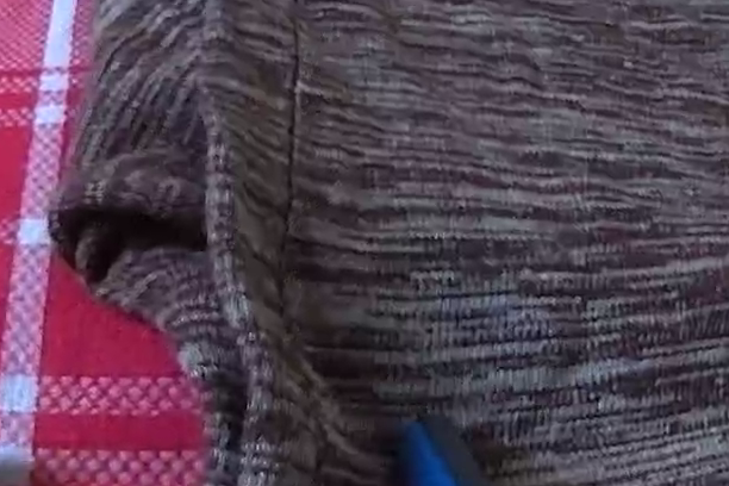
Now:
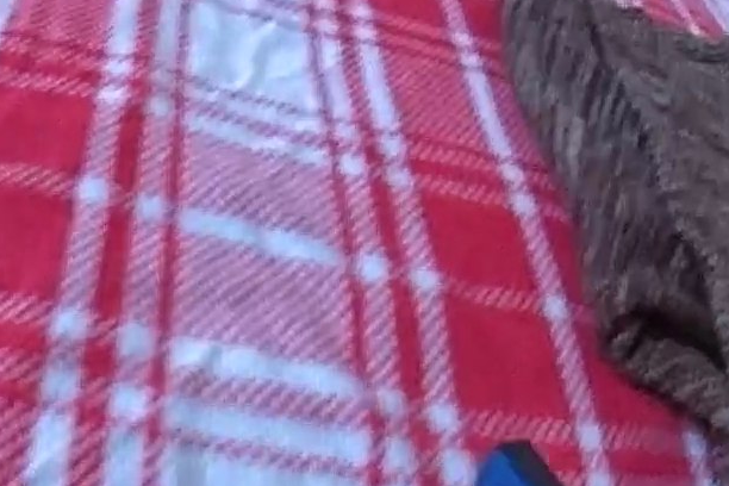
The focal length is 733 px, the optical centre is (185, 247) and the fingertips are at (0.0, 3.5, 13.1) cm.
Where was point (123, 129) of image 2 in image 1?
out of view
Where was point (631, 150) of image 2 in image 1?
[187, 11]
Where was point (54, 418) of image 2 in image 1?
out of view
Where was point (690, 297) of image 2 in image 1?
[180, 180]
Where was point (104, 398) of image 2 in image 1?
out of view
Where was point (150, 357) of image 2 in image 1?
out of view
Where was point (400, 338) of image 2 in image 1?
out of view
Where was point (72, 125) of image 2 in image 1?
out of view
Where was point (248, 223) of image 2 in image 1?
out of view
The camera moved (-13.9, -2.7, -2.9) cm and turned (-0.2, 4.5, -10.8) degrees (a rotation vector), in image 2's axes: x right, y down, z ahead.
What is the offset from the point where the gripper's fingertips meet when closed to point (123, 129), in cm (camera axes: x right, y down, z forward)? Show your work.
In image 1: out of view, so can't triangulate
Depth by eye: about 18.7 cm
Right of the camera = (x - centre x) * depth / focal length = (123 - 185) * 18.7 / 733 = -1.6 cm
Down from the camera = (y - centre y) * depth / focal length = (129 - 247) * 18.7 / 733 = -3.0 cm
From the fingertips = (right, down, depth) - fingertips = (-1.6, -3.0, 18.7) - (0.0, 3.5, 13.1) = (-1.6, -6.5, 5.6) cm
If I closed now, would that point be between the fingertips? no
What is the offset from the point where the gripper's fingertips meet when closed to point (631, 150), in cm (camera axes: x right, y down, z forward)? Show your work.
In image 1: (187, 11)
Lens distortion: too large to triangulate
Depth by eye: about 20.3 cm
Right of the camera: about 14.4 cm
Down from the camera: about -3.1 cm
From the fingertips = (right, down, depth) - fingertips = (14.4, -3.1, 20.3) - (0.0, 3.5, 13.1) = (14.4, -6.6, 7.2) cm
If I closed now, would that point be between the fingertips? no
